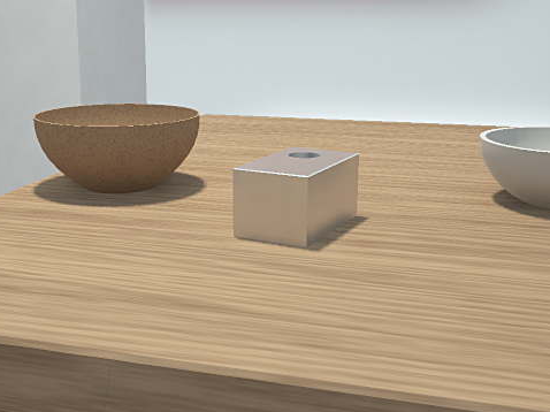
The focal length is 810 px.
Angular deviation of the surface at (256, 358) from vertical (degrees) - 90 deg
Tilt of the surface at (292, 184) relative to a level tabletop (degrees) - 90 deg
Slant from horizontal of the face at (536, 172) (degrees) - 71 deg
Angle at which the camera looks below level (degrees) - 14 deg
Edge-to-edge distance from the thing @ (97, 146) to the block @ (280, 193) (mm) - 67 mm
